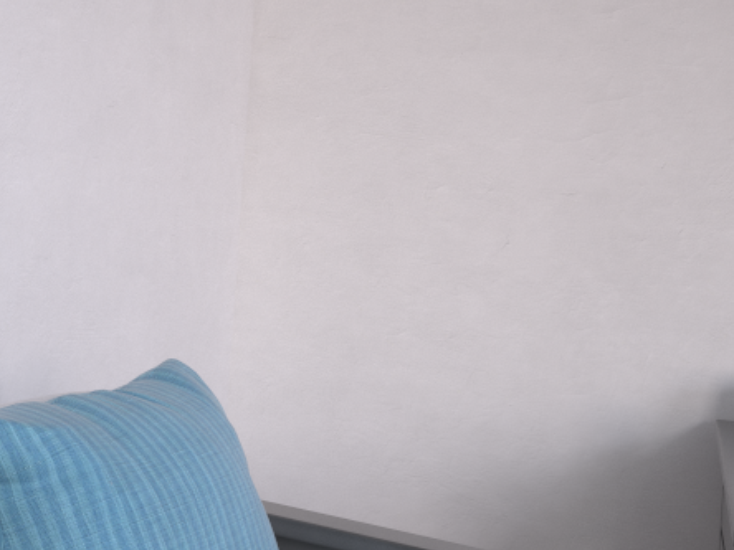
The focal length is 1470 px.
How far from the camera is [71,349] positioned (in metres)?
2.24

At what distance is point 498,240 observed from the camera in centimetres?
301

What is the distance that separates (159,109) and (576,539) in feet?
3.98

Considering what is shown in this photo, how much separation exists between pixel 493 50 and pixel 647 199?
0.43 m

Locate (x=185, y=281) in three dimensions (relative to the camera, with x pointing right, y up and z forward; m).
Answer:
(-0.35, -0.01, 2.78)

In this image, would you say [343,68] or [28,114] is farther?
[343,68]

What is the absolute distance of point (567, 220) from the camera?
9.78ft

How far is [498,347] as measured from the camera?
301 cm

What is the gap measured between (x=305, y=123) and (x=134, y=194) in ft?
2.27

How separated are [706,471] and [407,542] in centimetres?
134

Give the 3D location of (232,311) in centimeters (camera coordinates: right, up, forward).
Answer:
(-29, -8, 311)

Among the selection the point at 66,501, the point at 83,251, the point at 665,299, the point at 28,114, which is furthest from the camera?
the point at 665,299

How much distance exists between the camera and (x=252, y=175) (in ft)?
10.2

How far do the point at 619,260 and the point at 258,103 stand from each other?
31.9 inches

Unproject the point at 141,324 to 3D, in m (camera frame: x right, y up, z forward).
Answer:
(-0.40, -0.09, 2.55)

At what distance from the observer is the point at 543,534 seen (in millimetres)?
3009

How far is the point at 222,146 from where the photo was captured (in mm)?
2941

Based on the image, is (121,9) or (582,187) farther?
(582,187)

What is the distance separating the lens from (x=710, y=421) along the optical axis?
2.94m

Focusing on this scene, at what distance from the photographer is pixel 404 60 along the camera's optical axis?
303cm

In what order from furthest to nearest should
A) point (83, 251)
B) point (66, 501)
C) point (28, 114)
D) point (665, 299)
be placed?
point (665, 299) → point (83, 251) → point (28, 114) → point (66, 501)

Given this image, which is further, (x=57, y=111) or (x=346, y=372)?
(x=346, y=372)

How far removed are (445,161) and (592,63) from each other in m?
0.35
